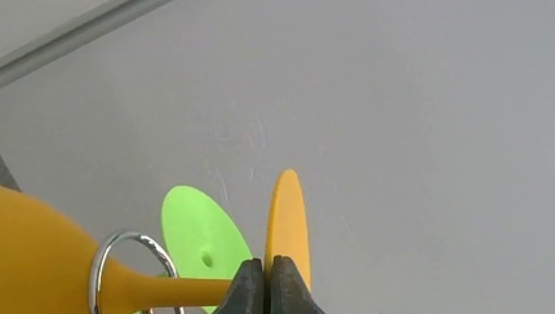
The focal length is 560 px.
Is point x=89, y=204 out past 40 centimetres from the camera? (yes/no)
yes
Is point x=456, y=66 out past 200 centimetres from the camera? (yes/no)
no
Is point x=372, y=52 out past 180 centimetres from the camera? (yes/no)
no
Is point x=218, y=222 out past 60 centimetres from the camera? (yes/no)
no
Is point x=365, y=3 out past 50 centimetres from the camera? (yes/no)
yes
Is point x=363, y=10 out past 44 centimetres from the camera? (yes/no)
yes
